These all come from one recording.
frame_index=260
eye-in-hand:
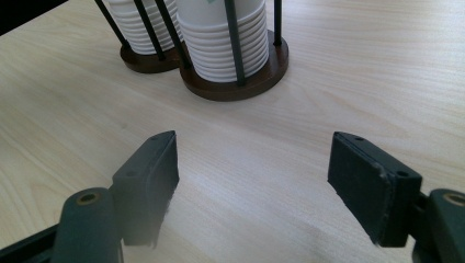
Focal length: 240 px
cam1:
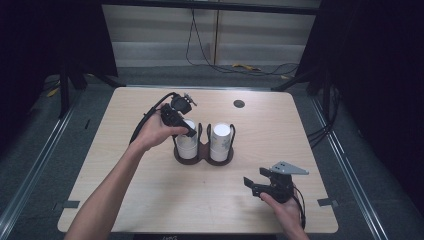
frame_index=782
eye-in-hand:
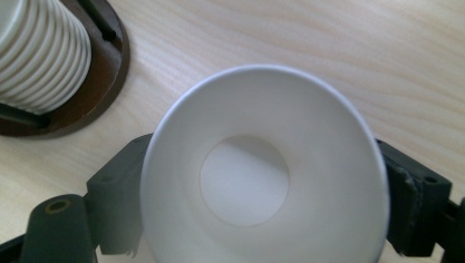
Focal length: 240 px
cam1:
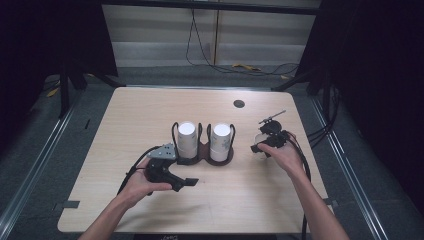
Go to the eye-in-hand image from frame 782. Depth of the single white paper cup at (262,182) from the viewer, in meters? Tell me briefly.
The single white paper cup at (262,182) sits about 0.137 m away.

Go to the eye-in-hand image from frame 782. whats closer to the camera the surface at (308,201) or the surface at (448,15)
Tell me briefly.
I'd say the surface at (308,201).

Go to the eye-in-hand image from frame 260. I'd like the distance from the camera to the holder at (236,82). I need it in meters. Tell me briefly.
Around 0.203 m.

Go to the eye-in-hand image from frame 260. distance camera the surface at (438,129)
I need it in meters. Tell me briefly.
Somewhere near 0.159 m.

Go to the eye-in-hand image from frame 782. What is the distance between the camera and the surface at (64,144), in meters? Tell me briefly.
Around 0.147 m.

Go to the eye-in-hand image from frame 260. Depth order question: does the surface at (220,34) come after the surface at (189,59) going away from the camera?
no

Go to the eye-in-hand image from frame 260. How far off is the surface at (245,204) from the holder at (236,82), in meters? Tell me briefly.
It's about 0.102 m.

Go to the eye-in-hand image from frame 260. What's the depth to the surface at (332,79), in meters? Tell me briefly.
Roughly 0.204 m.

